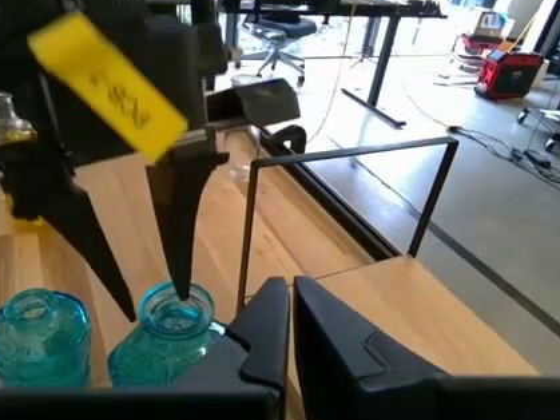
d(the point at (x=468, y=155), the thin black shelf post at pixel (x=247, y=234)) - 2.97 m.
d(the point at (x=445, y=79), the point at (x=358, y=329)) - 4.64 m.
d(the point at (x=338, y=134), the point at (x=286, y=195)) - 2.52 m.
d(the point at (x=281, y=59), the point at (x=353, y=187)) - 1.92 m.
